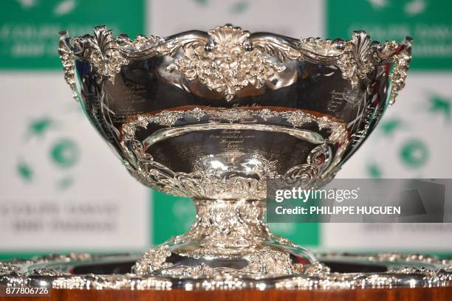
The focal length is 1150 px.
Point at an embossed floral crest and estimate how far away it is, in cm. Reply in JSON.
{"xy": [227, 63], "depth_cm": 143.2}
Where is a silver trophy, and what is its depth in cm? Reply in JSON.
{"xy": [230, 128], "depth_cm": 147.8}
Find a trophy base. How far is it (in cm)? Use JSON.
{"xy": [228, 246], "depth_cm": 158.2}
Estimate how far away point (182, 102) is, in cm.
146.3
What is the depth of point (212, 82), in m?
1.438
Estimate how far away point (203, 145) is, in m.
1.512
